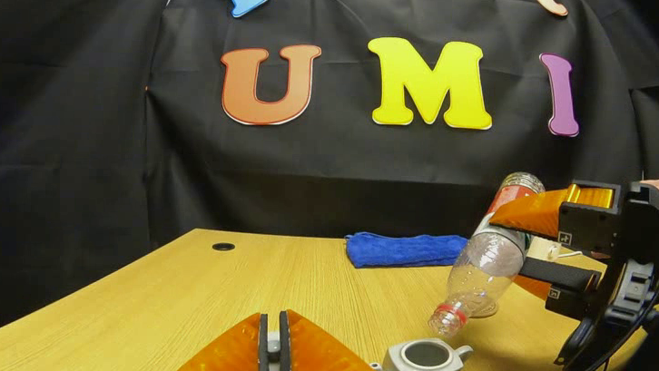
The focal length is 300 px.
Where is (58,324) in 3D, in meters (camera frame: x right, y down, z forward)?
(-0.312, 0.190, 0.190)

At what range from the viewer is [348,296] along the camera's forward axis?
1.422 ft

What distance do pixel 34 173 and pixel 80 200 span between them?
0.537 feet

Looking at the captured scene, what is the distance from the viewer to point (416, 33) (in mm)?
757

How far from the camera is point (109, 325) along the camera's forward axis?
23.3 cm

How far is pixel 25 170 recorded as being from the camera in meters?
0.40

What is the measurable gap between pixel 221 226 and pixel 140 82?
61.0 cm

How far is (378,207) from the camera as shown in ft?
2.56

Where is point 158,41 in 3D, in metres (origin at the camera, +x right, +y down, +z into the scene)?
(-0.572, -0.602, 0.781)

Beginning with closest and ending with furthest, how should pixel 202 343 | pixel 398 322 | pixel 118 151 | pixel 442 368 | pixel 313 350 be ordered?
pixel 313 350
pixel 442 368
pixel 202 343
pixel 398 322
pixel 118 151

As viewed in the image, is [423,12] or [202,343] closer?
[202,343]

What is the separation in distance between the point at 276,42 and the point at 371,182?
0.58 m

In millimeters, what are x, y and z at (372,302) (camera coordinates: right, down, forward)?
(73, 202, 414)

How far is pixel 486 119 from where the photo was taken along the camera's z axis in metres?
0.73

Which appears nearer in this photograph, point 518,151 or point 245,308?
point 245,308

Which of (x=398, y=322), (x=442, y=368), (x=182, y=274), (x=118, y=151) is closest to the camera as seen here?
(x=442, y=368)

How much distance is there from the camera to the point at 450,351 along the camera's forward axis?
190 mm

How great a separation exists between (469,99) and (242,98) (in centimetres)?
67.2

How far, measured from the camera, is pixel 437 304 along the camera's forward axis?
403 millimetres

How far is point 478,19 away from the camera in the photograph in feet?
2.35

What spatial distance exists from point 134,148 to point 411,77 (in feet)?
2.83

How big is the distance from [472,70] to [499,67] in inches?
4.11

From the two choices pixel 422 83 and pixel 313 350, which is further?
pixel 422 83
